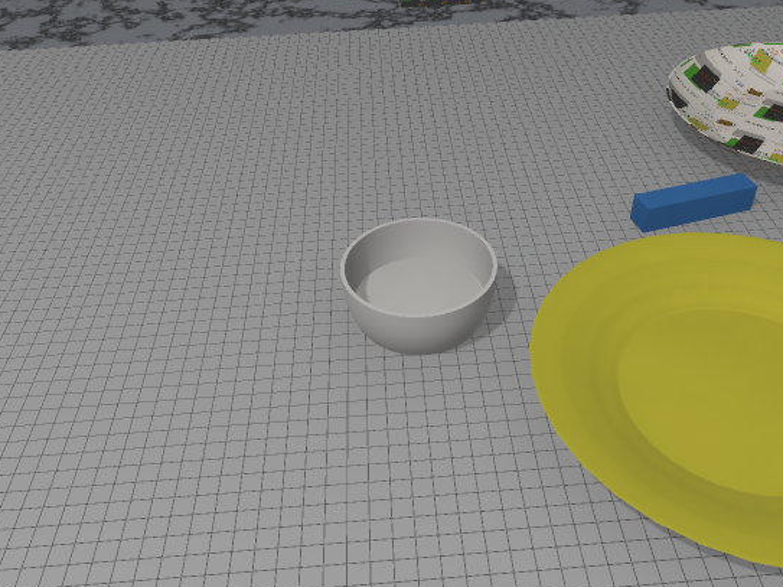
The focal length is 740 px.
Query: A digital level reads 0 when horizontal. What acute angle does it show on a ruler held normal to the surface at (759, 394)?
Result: Roughly 90°
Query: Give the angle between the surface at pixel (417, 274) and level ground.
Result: Roughly 0°
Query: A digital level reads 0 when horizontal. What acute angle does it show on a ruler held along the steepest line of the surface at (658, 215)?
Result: Roughly 89°
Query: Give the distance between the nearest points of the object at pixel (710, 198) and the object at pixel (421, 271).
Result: Roughly 4.0 inches
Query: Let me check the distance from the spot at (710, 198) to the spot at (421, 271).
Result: Roughly 6.6 inches
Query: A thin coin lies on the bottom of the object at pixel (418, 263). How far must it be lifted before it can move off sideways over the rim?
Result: Roughly 0.9 inches
